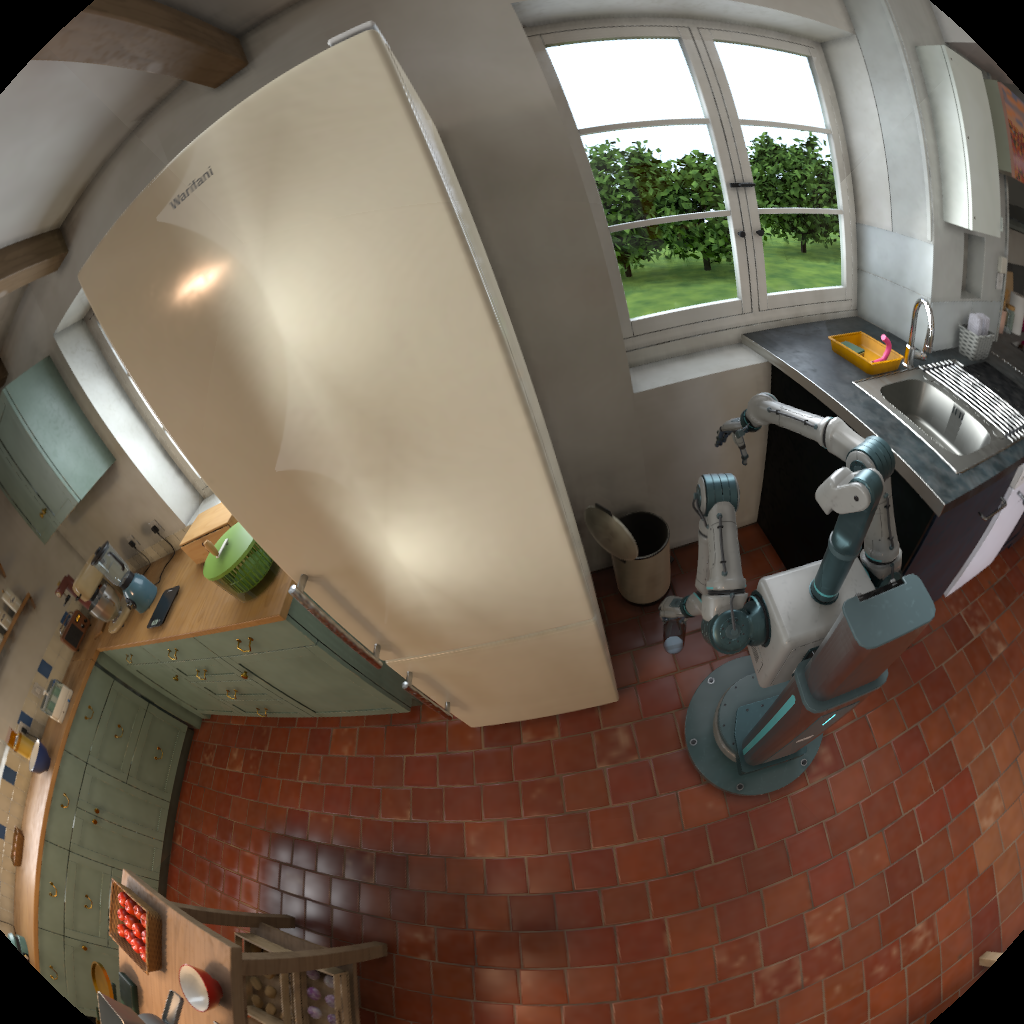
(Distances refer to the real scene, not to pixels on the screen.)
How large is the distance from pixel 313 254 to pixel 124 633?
82.93 inches

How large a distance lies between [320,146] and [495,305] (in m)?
0.333

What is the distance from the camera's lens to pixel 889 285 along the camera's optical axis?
0.902 m

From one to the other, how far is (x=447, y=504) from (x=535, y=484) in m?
0.150

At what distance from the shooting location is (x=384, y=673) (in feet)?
4.656

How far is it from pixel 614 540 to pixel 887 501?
87.6cm

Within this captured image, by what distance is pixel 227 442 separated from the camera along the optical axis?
53.7cm

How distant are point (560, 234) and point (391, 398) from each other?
0.788 metres

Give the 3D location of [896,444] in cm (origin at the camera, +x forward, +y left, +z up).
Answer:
(67.9, -99.8, 17.5)

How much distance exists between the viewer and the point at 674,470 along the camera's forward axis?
1.494 metres

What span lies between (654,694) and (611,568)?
2.171 feet

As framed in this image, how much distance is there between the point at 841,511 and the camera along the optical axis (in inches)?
18.65

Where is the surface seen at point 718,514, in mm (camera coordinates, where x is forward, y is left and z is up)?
(747, -426, -5)

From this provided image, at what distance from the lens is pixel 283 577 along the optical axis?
42.96 inches

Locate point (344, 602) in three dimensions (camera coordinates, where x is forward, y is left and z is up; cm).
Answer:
(82.8, 37.8, -20.4)

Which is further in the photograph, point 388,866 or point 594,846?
point 388,866

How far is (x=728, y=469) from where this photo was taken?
4.932 feet

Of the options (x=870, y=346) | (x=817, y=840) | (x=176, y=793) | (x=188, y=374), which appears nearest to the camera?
(x=188, y=374)

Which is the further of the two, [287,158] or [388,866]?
[388,866]

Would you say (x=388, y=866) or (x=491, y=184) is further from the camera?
(x=388, y=866)

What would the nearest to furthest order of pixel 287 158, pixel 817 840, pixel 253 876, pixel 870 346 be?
pixel 287 158 < pixel 817 840 < pixel 870 346 < pixel 253 876

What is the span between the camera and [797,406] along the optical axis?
43.46 inches

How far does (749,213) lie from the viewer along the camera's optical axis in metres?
0.975
